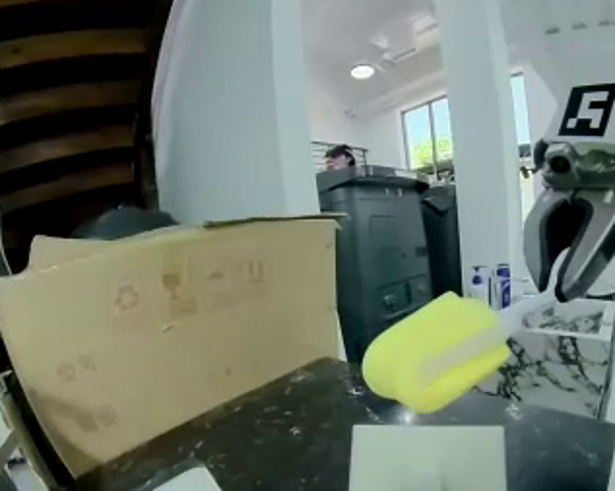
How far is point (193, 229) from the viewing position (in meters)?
0.427

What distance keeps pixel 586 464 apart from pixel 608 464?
0.020 metres

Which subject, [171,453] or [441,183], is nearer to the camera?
[171,453]

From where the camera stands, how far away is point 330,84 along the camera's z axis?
18.133 ft

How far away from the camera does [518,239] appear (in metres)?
1.114

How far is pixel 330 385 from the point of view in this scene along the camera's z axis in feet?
1.355

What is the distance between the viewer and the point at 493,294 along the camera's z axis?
84.3 centimetres

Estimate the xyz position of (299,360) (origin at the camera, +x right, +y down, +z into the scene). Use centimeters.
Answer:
(-2.2, 20.5, 52.2)

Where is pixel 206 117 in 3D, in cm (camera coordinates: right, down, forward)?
(-40.8, -51.2, 125.0)

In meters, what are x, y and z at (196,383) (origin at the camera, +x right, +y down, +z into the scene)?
(-0.177, 0.192, 0.421)

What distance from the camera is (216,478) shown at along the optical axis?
0.254 metres

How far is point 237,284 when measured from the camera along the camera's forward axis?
0.459 meters

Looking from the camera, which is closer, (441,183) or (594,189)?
(594,189)

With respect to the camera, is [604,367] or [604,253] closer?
[604,253]

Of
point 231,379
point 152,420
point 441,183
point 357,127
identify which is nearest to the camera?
point 152,420

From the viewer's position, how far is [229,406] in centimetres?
42.2

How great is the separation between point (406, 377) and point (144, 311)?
0.380 m

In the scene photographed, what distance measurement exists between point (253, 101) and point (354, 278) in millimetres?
628

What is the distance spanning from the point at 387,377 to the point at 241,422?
31.8 centimetres

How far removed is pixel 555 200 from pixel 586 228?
50 mm

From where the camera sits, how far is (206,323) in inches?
17.06

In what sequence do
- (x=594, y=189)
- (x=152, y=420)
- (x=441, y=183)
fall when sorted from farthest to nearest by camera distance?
(x=441, y=183) → (x=152, y=420) → (x=594, y=189)

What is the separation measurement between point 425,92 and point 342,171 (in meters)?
4.751
